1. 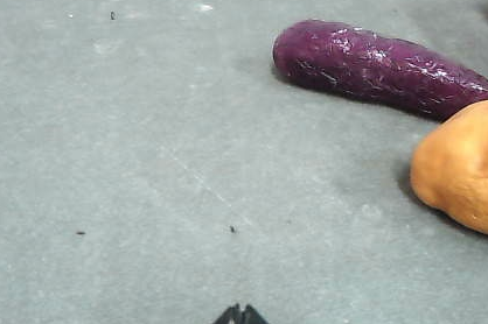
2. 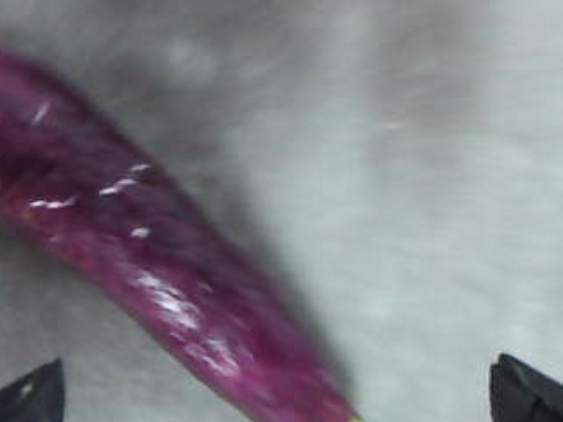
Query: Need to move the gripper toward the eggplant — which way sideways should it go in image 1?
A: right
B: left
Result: A
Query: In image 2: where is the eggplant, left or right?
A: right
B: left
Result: B
